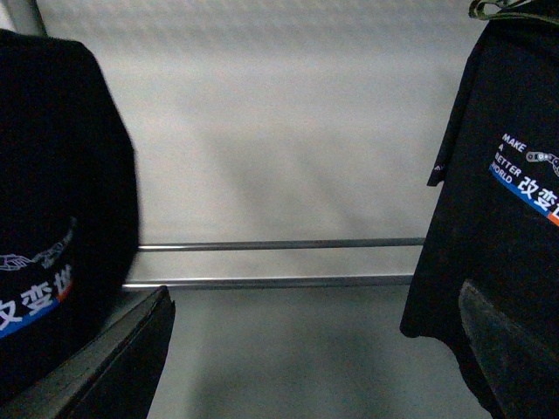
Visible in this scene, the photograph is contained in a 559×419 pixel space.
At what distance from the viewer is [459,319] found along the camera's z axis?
0.307 feet

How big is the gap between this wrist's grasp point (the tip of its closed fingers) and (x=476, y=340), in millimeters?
45

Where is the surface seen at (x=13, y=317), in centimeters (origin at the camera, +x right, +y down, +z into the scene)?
(-27.0, 10.5, 35.0)

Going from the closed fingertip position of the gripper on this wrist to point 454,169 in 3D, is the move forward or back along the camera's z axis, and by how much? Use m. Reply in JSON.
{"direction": "forward", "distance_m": 0.595}

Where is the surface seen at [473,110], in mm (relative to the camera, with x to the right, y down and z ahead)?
(354, -189, 630)

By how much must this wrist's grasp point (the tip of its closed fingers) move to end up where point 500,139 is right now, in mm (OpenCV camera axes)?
(388, -156, 516)

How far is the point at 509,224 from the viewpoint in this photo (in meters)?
0.62

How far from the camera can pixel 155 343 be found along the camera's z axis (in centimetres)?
8.5

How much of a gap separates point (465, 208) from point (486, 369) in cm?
70.5

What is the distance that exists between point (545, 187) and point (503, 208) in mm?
95

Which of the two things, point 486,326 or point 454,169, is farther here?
point 454,169

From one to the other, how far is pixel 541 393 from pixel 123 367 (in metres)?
0.09

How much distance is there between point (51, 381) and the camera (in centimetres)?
6.3

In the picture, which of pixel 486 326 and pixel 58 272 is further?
pixel 58 272

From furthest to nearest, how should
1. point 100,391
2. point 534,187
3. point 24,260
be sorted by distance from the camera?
point 534,187, point 24,260, point 100,391

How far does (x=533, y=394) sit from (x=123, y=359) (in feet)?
0.28

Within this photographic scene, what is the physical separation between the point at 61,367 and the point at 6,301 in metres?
0.36

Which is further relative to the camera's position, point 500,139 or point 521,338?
point 500,139

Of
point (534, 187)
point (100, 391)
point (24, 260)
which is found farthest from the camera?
point (534, 187)

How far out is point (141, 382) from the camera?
8.0 centimetres

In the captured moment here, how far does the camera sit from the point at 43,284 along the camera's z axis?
0.37 metres

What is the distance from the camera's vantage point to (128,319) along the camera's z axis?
8.0cm

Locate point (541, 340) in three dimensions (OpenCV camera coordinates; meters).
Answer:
(0.057, 0.028, 0.075)

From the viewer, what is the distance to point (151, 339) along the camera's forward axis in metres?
0.08

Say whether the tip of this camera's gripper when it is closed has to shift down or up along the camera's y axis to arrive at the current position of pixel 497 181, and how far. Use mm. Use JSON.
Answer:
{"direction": "up", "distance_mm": 83}

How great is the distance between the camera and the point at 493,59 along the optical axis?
0.58 m
